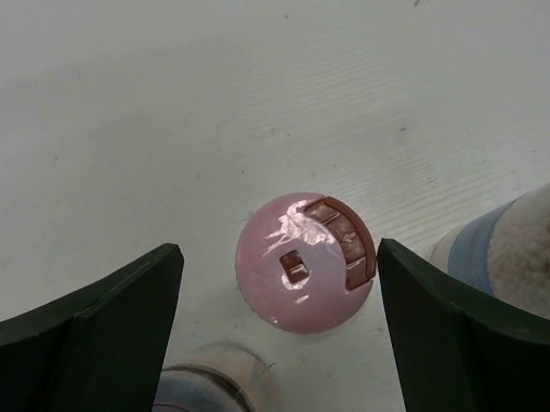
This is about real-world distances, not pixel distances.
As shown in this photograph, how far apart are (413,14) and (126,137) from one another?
0.668 feet

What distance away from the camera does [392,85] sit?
0.26 m

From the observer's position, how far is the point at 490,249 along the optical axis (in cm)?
14.9

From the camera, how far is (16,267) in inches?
10.33

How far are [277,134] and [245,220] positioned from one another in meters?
0.06

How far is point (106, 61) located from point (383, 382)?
0.869ft

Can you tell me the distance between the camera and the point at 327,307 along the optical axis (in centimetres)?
13.6

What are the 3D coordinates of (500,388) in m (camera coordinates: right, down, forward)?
(0.033, 0.027, 0.061)

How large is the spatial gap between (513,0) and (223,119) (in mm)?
206

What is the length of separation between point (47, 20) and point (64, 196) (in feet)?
0.43

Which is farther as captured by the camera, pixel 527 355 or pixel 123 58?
pixel 123 58

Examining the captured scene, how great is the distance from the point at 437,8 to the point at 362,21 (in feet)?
0.17

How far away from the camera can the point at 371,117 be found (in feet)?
0.86

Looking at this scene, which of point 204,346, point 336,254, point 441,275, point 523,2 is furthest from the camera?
point 523,2

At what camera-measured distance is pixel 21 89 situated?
289 mm

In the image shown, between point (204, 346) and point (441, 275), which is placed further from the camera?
point (204, 346)

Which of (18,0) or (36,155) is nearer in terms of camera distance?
(36,155)

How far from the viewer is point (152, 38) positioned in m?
0.29

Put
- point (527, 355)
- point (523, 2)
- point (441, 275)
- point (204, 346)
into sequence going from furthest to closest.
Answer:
point (523, 2), point (204, 346), point (441, 275), point (527, 355)

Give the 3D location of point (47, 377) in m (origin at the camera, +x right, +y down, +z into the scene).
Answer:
(-0.038, 0.029, 0.073)

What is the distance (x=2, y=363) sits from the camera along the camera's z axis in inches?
2.46

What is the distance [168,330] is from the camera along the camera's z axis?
138 mm

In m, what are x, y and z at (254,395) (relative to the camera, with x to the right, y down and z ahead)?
(-0.008, 0.081, 0.183)
